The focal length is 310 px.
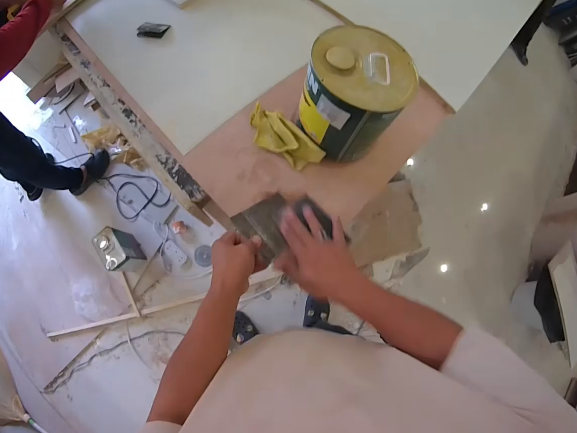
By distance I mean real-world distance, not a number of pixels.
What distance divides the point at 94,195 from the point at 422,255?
1606 mm

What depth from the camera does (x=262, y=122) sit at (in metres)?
0.565

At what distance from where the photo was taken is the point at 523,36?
5.917 ft

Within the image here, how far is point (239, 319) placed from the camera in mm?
1261

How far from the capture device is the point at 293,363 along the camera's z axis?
1.113ft

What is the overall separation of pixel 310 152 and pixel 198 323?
0.347 meters

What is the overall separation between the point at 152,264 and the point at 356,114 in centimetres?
117.1

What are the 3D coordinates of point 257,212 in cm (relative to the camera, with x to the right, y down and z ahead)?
(-5.5, -0.7, 55.2)

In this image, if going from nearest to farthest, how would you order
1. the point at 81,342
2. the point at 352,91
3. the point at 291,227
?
the point at 352,91
the point at 291,227
the point at 81,342

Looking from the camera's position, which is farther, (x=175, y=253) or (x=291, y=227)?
(x=175, y=253)

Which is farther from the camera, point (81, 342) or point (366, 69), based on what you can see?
point (81, 342)

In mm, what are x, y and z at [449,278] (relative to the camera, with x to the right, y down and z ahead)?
(880, 326, 1515)

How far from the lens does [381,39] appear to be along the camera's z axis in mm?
417

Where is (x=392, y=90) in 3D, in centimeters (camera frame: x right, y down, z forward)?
(14.9, -18.0, 40.3)

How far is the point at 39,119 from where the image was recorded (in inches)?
53.57

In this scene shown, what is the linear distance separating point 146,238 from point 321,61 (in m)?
1.150

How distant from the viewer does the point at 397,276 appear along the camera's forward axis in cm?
138.9

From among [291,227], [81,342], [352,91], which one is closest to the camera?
[352,91]

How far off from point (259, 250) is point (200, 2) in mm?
634

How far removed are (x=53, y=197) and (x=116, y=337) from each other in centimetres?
78.7

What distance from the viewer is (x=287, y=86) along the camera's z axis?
596 mm

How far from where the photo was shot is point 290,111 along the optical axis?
59.2cm
